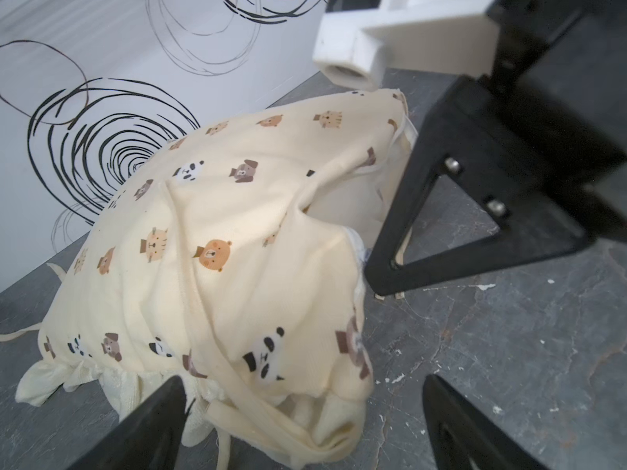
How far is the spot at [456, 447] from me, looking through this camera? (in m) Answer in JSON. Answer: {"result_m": 0.078}
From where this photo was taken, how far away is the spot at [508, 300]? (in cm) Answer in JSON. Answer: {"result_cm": 26.2}
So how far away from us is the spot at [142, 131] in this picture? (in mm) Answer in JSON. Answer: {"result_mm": 503}
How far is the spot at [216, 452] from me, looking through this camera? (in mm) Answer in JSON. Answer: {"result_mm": 257}
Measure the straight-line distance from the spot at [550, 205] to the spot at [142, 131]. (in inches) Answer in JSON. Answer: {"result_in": 24.1}
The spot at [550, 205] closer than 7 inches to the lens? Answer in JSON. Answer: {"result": true}
